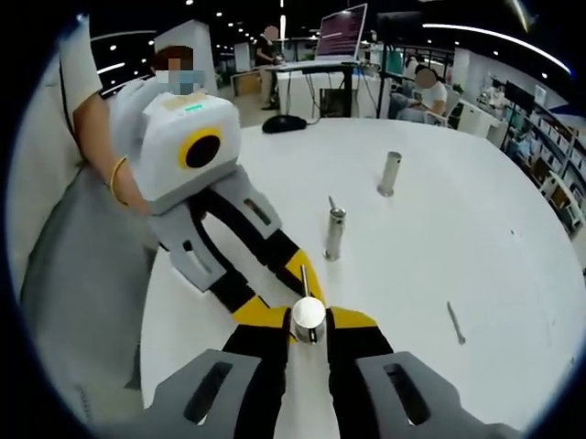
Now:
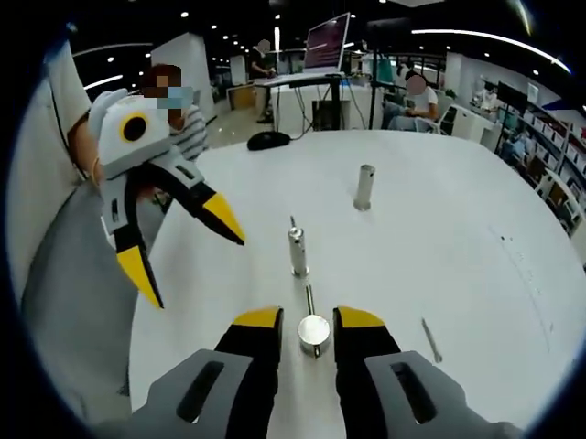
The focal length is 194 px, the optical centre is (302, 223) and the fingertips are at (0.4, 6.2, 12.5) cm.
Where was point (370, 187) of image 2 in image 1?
[395, 174]
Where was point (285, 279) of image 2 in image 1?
[317, 261]
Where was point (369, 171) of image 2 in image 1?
[396, 158]
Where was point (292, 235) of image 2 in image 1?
[334, 215]
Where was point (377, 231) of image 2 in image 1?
[399, 217]
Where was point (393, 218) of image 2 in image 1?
[414, 205]
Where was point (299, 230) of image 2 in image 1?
[341, 211]
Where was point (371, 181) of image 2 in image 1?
[397, 167]
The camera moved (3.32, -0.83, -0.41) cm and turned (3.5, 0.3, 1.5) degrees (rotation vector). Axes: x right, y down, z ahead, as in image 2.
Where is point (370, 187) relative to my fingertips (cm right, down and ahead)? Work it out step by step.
In image 1: (395, 174)
Lens distortion: too large to triangulate
Depth by eye ≈ 24.7 cm
Right of the camera ≈ 9.1 cm
Down from the camera ≈ -4.7 cm
From the fingertips = (right, down, depth) − fingertips = (9.1, -4.7, 24.7) − (0.4, 6.2, 12.5) = (8.7, -10.9, 12.2) cm
If I closed now, would that point be between the fingertips? no
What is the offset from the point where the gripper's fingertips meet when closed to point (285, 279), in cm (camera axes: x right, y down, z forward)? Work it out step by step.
In image 1: (317, 261)
Lens distortion: small
Without the rotation = (317, 261) rotated by (-3.5, -0.3, -1.5) degrees = (317, 273)
Disparity in x = 317 − 285 = 32 px
Pixels from centre = 317 − 302 = 15 px
Depth = (focal length × move right − pixels from centre × move ahead) ÷ disparity = (194 × 3.32 − 15 × (-0.41)) ÷ 32 = (644.08 − (-6.15)) ÷ 32 = 650.23 ÷ 32 = 20.3 cm
Right of the camera ≈ -1.9 cm
Down from the camera ≈ 6.1 cm
From the fingertips = (right, down, depth) − fingertips = (-1.9, 6.1, 20.3) − (0.4, 6.2, 12.5) = (-2.3, -0.1, 7.8) cm
If I closed now, would that point be between the fingertips? no
